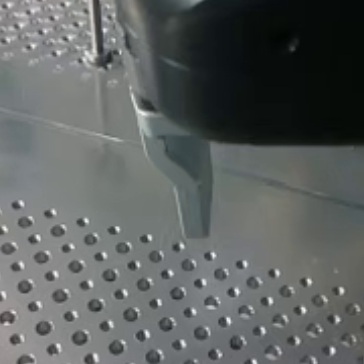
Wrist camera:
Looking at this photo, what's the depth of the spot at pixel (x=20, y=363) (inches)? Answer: About 12.8 in.
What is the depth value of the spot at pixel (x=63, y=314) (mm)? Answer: About 343 mm.
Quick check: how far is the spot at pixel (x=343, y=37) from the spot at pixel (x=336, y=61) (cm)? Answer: About 0.4 cm.
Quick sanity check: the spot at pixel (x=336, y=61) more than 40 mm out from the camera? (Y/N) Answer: Y.
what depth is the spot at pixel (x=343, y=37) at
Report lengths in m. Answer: About 0.075 m.
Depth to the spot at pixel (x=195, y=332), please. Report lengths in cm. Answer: About 33.9 cm.
